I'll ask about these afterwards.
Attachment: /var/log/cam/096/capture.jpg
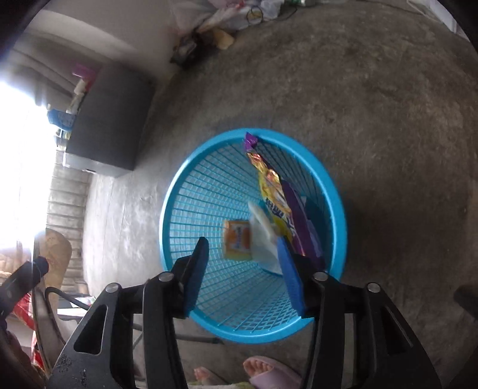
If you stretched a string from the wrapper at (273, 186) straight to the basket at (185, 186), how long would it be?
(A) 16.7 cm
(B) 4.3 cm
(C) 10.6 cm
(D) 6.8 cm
(A)
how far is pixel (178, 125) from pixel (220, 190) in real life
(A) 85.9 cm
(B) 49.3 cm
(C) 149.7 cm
(B)
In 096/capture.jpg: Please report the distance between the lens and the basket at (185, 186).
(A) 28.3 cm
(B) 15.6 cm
(A)
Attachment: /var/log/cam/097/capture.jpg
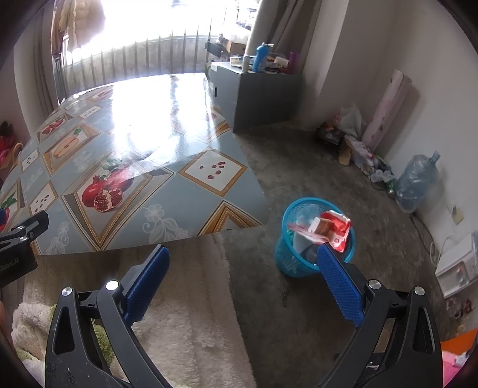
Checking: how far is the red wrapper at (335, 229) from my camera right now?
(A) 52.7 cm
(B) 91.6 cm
(A)
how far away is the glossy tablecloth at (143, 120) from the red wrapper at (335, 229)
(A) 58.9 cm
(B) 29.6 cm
(A)
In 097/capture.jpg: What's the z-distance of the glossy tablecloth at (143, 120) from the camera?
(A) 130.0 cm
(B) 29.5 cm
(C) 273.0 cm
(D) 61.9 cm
(B)
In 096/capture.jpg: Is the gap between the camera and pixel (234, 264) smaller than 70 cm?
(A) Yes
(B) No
(A)
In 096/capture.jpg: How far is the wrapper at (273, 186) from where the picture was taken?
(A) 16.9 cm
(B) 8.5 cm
(A)
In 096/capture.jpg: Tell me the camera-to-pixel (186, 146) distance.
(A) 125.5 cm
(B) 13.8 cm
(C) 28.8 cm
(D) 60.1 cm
(D)
